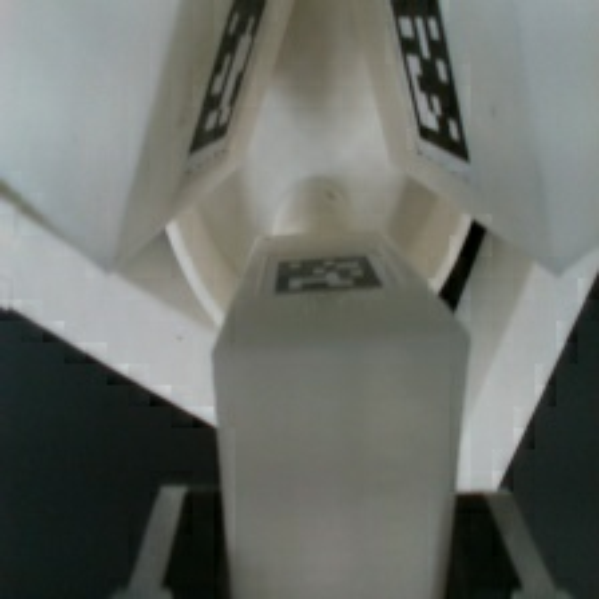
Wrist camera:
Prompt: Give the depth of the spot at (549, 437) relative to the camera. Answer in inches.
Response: 7.5 in

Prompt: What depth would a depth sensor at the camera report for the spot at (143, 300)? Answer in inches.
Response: 5.4 in

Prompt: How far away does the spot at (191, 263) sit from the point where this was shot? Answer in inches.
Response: 5.6 in

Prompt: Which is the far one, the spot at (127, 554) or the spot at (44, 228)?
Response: The spot at (127, 554)

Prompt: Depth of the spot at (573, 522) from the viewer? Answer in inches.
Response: 8.0 in

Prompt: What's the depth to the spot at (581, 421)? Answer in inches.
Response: 7.4 in

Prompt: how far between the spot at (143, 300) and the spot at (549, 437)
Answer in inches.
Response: 6.9 in

